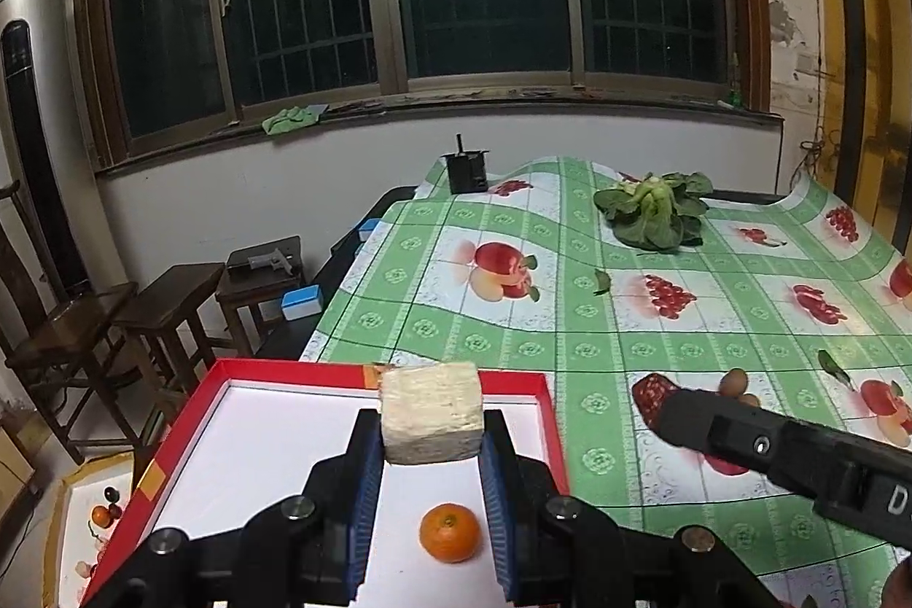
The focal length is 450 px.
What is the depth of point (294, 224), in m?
1.56
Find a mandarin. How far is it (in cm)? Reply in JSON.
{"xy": [449, 534], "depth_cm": 21.0}
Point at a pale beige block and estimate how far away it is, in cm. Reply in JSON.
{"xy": [431, 421], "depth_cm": 10.7}
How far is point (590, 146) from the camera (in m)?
1.32
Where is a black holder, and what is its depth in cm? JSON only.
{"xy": [465, 170], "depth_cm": 62.5}
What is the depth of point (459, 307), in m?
0.43
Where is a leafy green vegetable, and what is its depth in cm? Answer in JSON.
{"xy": [650, 210], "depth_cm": 54.4}
